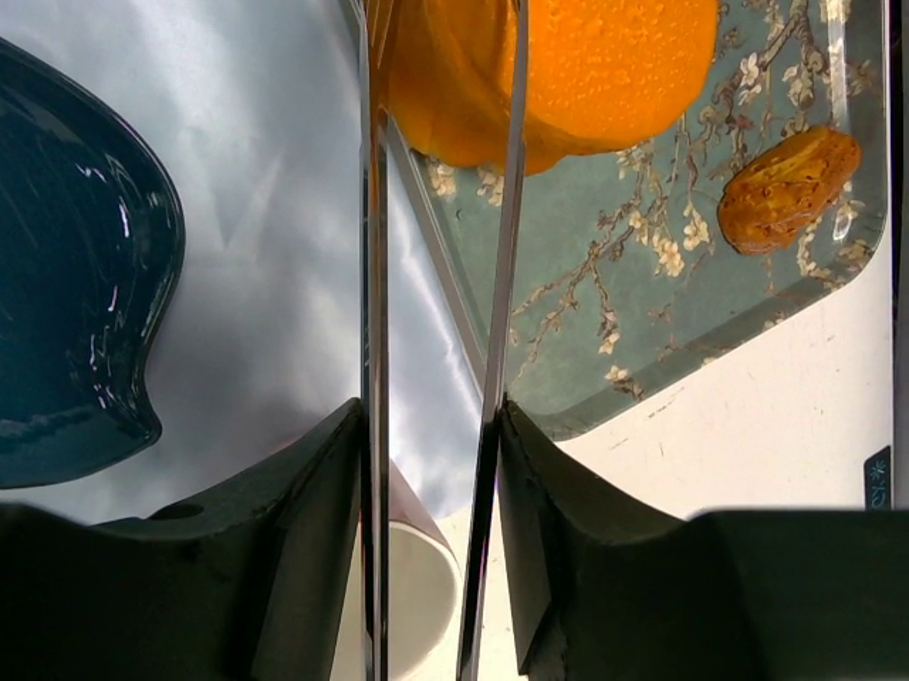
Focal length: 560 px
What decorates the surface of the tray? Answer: It has a pattern of branches with pale blossoms.
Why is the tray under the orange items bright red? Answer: The tray isn't bright red; it is a grayish green.
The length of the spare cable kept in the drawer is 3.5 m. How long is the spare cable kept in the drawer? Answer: 3.5 m
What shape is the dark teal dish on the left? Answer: It has a curved outline that comes to a pointed tip near the bottom.
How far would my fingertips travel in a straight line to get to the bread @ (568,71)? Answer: 12.4 centimetres
